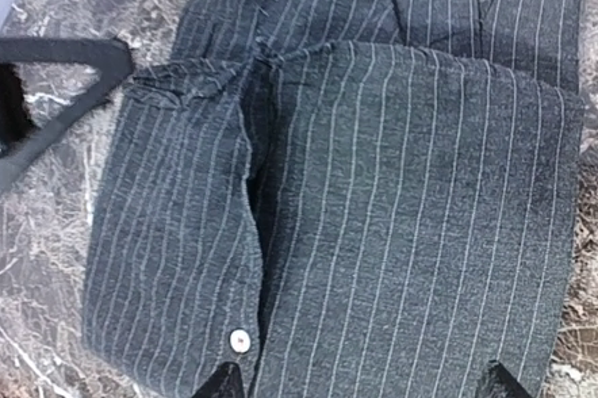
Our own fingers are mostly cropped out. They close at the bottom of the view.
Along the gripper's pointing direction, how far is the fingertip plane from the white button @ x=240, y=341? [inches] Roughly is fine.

3 inches

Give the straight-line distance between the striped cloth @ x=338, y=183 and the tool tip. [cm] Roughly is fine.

13 centimetres

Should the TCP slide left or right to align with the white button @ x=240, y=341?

Left

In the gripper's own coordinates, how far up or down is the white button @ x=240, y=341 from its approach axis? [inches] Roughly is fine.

Down by 4 inches

